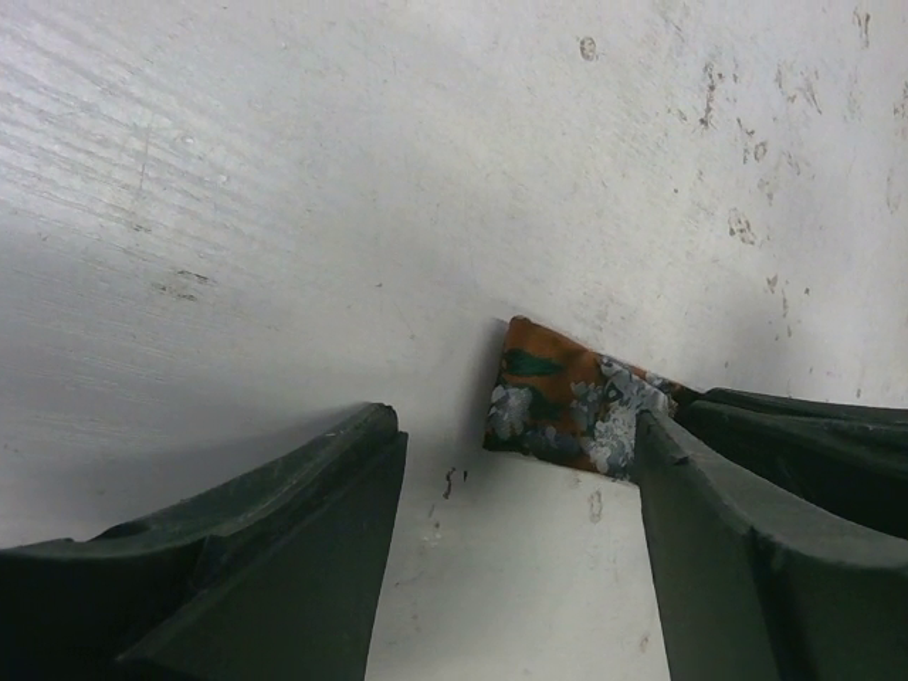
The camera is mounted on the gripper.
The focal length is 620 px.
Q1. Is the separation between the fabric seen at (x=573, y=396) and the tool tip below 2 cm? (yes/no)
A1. No.

